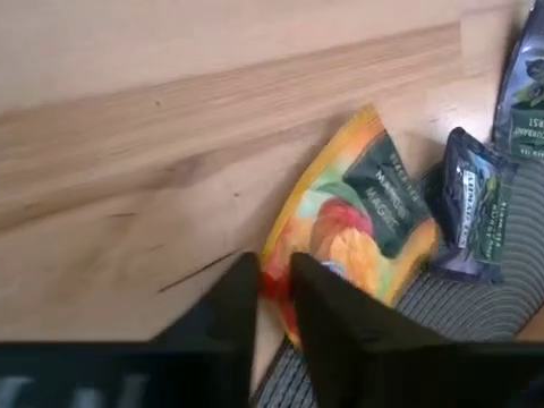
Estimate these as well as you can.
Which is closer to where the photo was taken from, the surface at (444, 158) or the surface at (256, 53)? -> Should be the surface at (256, 53).
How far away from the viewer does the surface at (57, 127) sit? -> It's roughly 7.5 cm from the lens.
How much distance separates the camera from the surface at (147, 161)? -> About 8.8 cm.
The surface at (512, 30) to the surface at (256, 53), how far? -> 15.8 cm or so.
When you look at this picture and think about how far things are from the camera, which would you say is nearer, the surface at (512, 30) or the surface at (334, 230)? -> The surface at (334, 230) is closer to the camera.
